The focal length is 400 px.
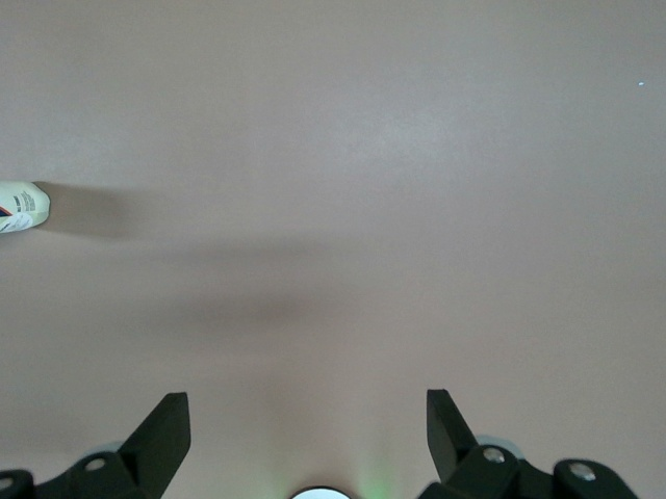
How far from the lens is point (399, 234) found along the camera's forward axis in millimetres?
632

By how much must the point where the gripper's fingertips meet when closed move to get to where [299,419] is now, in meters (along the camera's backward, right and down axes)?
(-0.526, -0.051, 0.230)

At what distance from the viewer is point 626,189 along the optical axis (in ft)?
2.025

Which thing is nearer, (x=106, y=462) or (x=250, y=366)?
(x=106, y=462)

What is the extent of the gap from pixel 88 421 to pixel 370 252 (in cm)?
56.8

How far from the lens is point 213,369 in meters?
0.673

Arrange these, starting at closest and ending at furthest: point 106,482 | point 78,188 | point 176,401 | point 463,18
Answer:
point 106,482
point 176,401
point 463,18
point 78,188

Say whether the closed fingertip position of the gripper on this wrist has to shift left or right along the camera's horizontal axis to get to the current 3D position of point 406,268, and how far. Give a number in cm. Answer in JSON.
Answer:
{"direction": "right", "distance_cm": 12.4}

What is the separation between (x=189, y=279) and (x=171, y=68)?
1.051 ft

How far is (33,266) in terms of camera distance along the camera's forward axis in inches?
25.30

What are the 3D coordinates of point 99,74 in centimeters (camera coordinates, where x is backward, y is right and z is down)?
(-59.1, -35.0, -26.2)

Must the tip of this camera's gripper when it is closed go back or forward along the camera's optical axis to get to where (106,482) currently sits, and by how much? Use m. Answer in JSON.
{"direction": "back", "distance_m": 0.067}

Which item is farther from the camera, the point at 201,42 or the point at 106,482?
the point at 201,42

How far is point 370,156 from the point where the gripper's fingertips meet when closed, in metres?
0.495

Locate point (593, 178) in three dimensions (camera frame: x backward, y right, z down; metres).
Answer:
(-0.615, 0.398, -0.112)

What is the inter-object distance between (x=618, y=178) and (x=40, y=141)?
88.9 centimetres

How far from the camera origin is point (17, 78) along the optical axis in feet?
1.941

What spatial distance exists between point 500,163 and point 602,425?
491 millimetres

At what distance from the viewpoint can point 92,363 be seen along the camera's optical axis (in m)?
0.671

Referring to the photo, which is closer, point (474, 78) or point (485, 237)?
point (474, 78)

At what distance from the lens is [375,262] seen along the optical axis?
64.0 centimetres

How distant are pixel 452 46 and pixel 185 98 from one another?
0.399m

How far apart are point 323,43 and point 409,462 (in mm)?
701

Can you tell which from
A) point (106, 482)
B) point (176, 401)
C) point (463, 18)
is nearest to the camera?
point (106, 482)

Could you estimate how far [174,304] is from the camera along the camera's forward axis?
65.3 centimetres

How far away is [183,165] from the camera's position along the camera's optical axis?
0.614 meters

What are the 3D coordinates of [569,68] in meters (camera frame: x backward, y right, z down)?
(-0.586, 0.345, -0.270)
